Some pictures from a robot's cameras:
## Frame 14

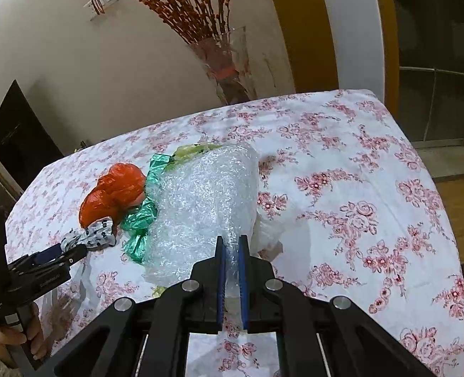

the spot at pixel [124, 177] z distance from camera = 0.258 metres
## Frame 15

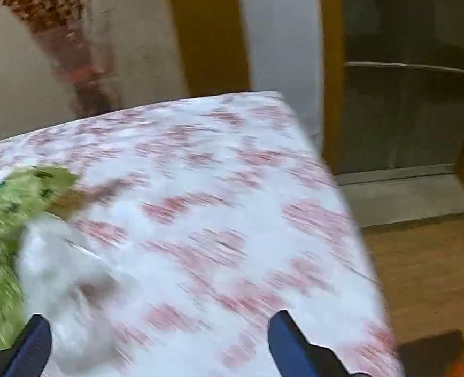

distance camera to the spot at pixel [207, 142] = 0.337 metres
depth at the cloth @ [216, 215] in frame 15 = 0.250 metres
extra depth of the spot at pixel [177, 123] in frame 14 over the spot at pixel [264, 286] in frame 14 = 0.350 metres
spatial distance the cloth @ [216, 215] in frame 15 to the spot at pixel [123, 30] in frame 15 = 0.641 metres
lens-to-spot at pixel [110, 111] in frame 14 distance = 0.893 metres
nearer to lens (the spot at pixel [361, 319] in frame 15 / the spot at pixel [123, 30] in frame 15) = the spot at pixel [361, 319] in frame 15
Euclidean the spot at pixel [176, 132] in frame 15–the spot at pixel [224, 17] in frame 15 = 0.481 metres
